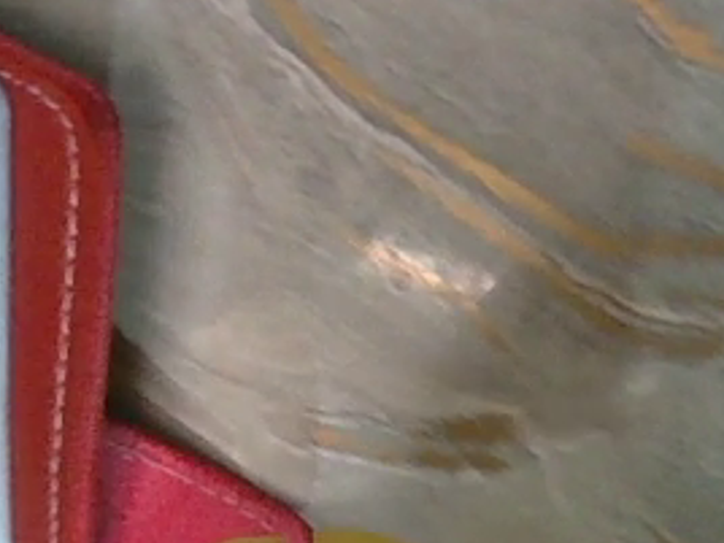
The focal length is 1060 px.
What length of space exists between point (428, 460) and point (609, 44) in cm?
4.2

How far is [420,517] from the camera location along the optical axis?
100 millimetres

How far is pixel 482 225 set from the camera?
0.08 metres

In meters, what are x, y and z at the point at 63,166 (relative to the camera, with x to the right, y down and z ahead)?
(-0.029, -0.010, 0.099)

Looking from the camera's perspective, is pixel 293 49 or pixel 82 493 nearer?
pixel 293 49

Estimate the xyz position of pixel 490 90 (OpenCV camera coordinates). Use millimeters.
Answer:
(10, -14, 79)

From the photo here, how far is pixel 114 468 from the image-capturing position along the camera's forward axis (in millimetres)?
122

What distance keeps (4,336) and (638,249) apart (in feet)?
0.23

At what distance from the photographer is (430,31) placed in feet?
0.26

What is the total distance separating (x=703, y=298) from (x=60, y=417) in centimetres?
7.0

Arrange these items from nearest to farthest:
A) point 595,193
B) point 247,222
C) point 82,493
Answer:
point 595,193
point 247,222
point 82,493

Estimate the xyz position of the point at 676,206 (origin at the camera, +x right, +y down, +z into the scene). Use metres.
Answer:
(0.022, -0.005, 0.075)

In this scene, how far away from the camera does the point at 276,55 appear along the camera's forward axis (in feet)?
0.29

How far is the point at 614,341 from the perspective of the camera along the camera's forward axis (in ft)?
0.27

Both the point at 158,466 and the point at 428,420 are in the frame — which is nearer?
the point at 428,420

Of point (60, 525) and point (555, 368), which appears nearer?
point (555, 368)

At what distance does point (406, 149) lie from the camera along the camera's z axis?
86 mm

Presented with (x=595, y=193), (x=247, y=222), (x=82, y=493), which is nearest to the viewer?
(x=595, y=193)

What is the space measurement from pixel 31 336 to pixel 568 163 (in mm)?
63

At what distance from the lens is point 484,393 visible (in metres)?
0.09

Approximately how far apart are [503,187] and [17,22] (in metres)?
0.06

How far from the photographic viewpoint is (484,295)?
0.09 meters
